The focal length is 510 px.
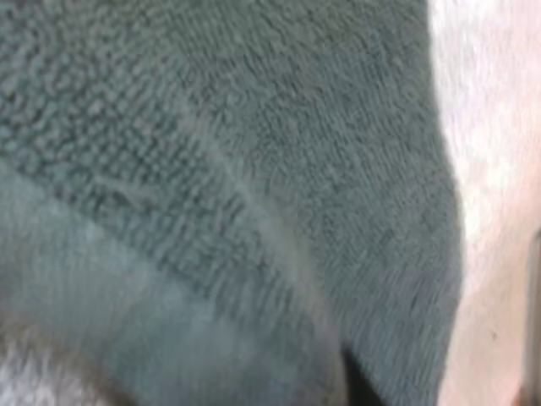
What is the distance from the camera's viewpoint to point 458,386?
0.291m

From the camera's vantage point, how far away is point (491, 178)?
263mm
